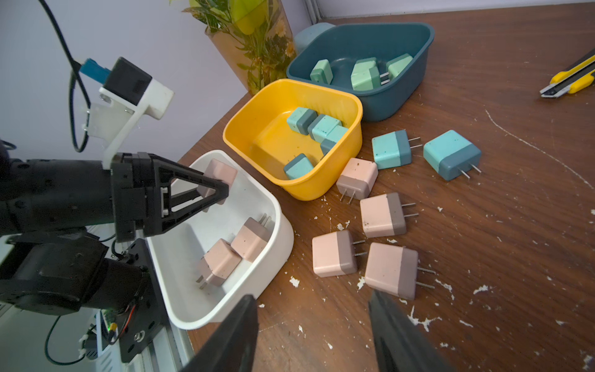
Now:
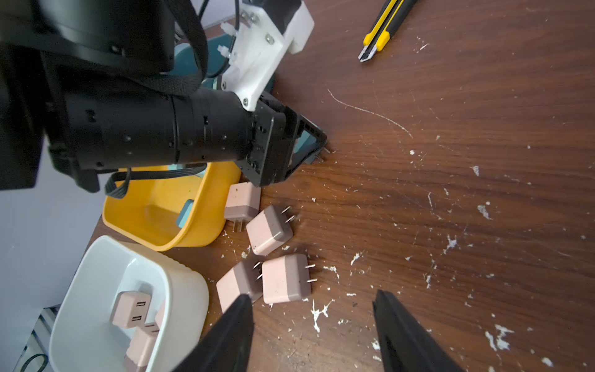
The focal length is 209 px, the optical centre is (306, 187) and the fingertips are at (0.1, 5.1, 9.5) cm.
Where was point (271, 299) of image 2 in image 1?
[373, 281]
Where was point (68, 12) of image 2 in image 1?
out of view
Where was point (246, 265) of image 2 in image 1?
[351, 236]
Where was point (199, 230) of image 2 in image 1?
[310, 184]
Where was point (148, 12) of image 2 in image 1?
out of view
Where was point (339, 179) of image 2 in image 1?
[479, 202]
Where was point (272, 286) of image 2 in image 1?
[379, 270]
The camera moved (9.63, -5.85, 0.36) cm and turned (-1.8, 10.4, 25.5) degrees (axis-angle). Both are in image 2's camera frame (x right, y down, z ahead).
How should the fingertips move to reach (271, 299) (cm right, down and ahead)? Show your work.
In image 1: (373, 281)
Lens distortion: small
Without the rotation = (373, 281) rotated by (1.8, -10.4, -25.5) degrees = (364, 241)
Parallax in x = 364 - 271 = 93 px
Pixels from centre = 364 - 306 = 58 px
Depth = (focal length * move right - pixels from centre * move ahead) / parallax = (209 * 9.63 - 58 * 0.36) / 93 = (2012.67 - 20.88) / 93 = 1991.79 / 93 = 21.4 cm
Right of the camera: about -3.5 cm
Down from the camera: about 10.7 cm
From the fingertips = (right, down, depth) - fingertips = (-3.5, 10.7, 21.4) - (0.1, 5.1, 9.5) = (-3.6, 5.6, 11.9) cm
Would closing now pinch that exact spot? no
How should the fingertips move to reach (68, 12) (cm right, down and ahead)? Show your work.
In image 1: out of view, so can't triangulate
Depth by eye: about 9.9 cm
Right of the camera: about -11.4 cm
Down from the camera: about -7.7 cm
From the fingertips = (right, down, depth) - fingertips = (-11.4, -7.7, 9.9) - (0.1, 5.1, 9.5) = (-11.5, -12.8, 0.4) cm
Would closing now pinch that exact spot? no
